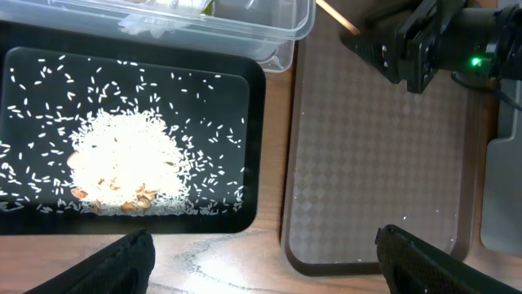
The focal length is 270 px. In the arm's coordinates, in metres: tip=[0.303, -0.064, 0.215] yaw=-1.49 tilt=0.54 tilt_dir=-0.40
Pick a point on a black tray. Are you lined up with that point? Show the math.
Black tray: pixel (28, 41)
Spot straight below the gripper: (211, 179)
Gap right in the picture: about -0.178 m
Gap up in the picture: about 0.139 m
Picture right, in the arm's axes = (cos(yaw), sin(yaw)) = (cos(-1.49), sin(-1.49)) = (0.081, -0.997)
Picture up, in the arm's axes = (-sin(yaw), cos(yaw)) = (0.997, 0.081)
Move = gap right * picture right + gap up * picture up = -0.178 * (0.081, -0.997) + 0.139 * (0.997, 0.081) = (0.124, 0.189) m
New position = tip + move = (0.303, -0.064) + (0.124, 0.189) = (0.427, 0.125) m
Distance to move = sqrt(0.124^2 + 0.189^2) = 0.226 m
Lined up (within 0.02 m)? 0.226 >= 0.02, so no
